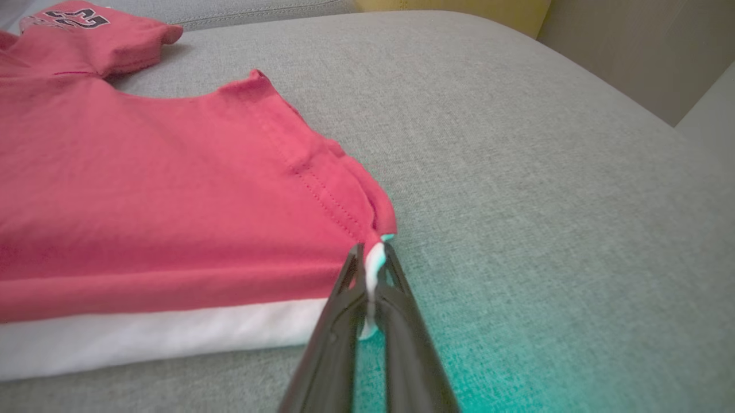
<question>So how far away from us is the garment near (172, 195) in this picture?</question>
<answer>11.0 cm.</answer>
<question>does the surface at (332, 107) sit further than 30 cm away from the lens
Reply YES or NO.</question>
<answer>NO.</answer>
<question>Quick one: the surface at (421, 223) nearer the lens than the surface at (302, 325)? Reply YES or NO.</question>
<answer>NO.</answer>
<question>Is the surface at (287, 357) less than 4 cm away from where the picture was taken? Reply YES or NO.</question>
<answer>NO.</answer>
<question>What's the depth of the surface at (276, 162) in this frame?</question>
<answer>12.6 cm.</answer>
